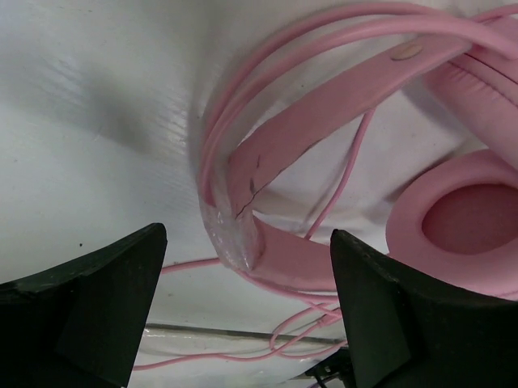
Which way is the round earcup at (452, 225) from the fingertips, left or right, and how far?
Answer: For the fingers to line up with the round earcup at (452, 225), the hand should shift 130 millimeters to the right.
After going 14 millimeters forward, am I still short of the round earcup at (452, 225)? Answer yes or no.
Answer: Yes
